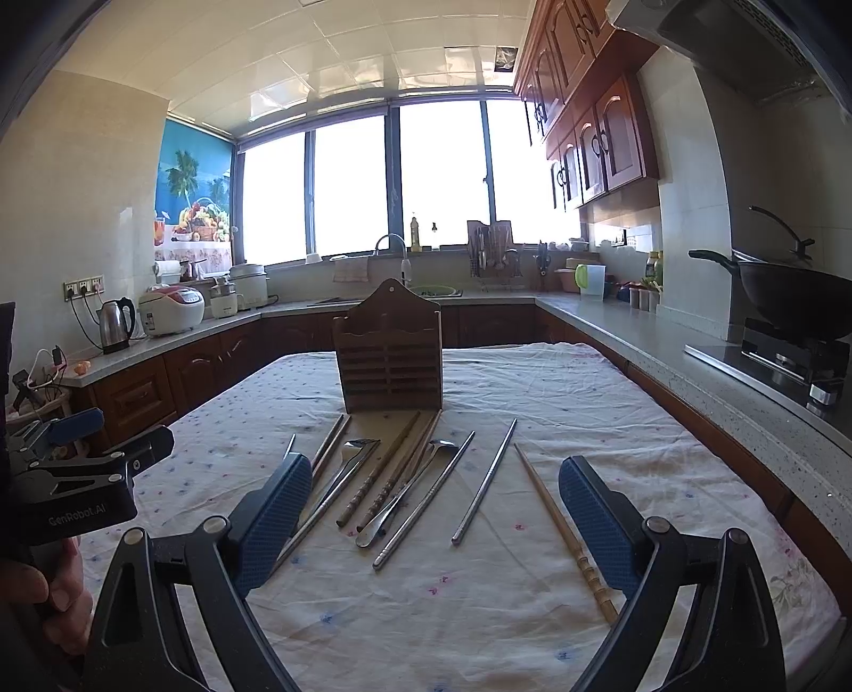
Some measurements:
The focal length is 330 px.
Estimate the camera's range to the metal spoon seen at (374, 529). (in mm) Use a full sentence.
The estimated depth of the metal spoon seen at (374, 529) from the camera is 235 mm.
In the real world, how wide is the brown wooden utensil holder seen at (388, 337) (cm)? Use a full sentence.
The brown wooden utensil holder seen at (388, 337) has a width of 14.8 cm.
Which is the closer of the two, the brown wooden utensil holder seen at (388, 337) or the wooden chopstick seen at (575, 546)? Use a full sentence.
Of the two, the brown wooden utensil holder seen at (388, 337) and the wooden chopstick seen at (575, 546), the one nearest the camera is the wooden chopstick.
